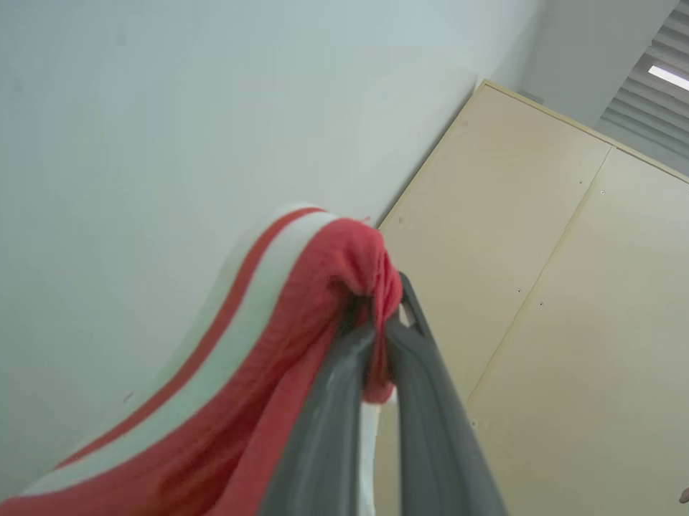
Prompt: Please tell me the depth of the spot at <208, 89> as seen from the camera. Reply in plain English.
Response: The depth of the spot at <208, 89> is 538 millimetres.

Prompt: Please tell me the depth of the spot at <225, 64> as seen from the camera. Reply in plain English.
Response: The depth of the spot at <225, 64> is 528 millimetres.

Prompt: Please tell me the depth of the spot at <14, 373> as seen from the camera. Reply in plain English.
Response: The depth of the spot at <14, 373> is 561 millimetres.

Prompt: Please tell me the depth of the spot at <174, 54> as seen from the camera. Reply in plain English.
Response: The depth of the spot at <174, 54> is 477 millimetres.

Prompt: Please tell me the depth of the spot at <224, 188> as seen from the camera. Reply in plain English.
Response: The depth of the spot at <224, 188> is 668 millimetres.

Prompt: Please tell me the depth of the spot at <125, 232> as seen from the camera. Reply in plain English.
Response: The depth of the spot at <125, 232> is 578 millimetres.

